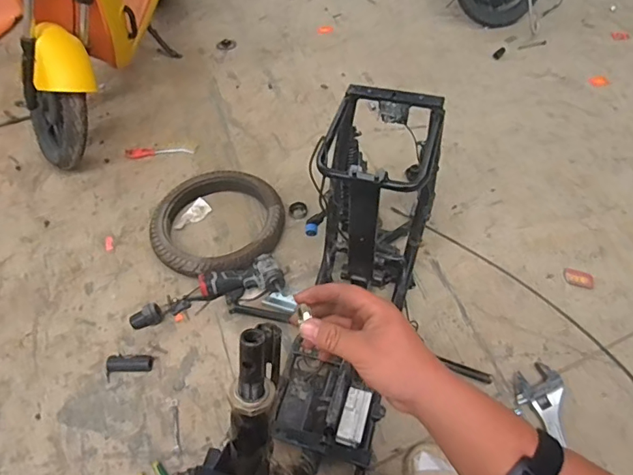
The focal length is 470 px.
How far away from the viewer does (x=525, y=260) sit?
1234 mm

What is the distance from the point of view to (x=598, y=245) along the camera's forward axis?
1.248 metres

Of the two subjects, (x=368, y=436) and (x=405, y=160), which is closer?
(x=368, y=436)

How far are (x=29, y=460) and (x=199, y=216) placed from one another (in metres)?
0.706

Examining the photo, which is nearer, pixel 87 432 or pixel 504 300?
pixel 87 432

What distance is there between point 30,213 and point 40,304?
34.9 centimetres

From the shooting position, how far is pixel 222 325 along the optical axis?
3.785 ft

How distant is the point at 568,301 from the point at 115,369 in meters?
1.083

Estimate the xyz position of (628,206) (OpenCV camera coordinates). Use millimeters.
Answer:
(875, -87, 1319)

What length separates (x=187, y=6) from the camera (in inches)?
83.81

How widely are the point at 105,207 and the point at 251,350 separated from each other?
1.159m

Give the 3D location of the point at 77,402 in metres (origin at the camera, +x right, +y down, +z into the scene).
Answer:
(-0.530, 0.366, 1.043)

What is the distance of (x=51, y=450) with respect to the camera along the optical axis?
980 millimetres

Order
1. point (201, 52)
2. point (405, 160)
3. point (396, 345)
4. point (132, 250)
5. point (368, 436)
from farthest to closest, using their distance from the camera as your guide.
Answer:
point (201, 52), point (405, 160), point (132, 250), point (368, 436), point (396, 345)

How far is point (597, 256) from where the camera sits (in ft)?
4.033

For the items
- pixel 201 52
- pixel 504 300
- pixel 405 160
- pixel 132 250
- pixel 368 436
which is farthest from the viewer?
pixel 201 52

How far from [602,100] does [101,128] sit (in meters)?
1.754

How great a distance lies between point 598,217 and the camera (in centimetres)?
129.2

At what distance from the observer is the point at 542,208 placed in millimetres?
1340

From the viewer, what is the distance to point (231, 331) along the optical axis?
44.82 inches

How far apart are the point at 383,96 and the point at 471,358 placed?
61.6 cm

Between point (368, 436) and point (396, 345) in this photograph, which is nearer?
point (396, 345)

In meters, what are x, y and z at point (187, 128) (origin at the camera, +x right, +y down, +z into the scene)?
(-0.448, -0.378, 1.633)
